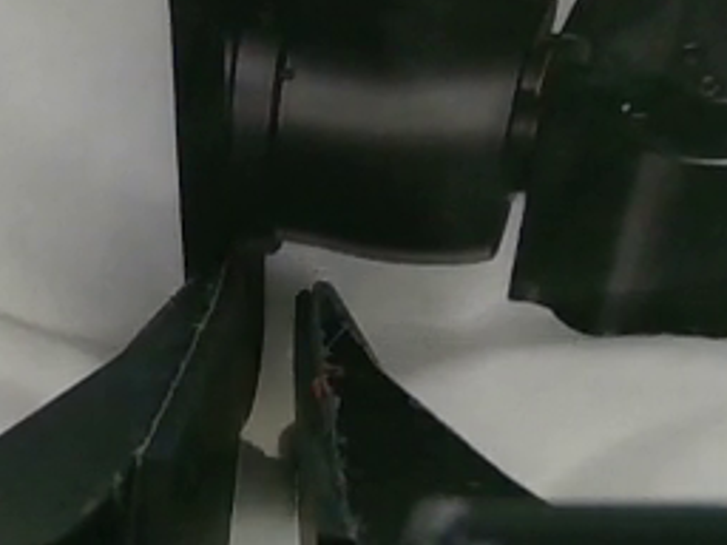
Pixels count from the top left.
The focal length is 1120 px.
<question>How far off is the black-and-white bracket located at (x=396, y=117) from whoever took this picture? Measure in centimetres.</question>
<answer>approx. 13.7 cm</answer>
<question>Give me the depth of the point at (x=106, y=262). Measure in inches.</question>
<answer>approx. 5.8 in</answer>
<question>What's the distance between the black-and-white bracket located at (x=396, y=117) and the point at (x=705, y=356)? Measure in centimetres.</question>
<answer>approx. 6.2 cm</answer>
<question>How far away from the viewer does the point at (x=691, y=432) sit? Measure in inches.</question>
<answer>approx. 6.9 in</answer>
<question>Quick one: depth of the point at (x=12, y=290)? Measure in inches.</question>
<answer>approx. 5.8 in</answer>
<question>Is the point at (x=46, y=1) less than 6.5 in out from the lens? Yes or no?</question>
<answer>yes</answer>
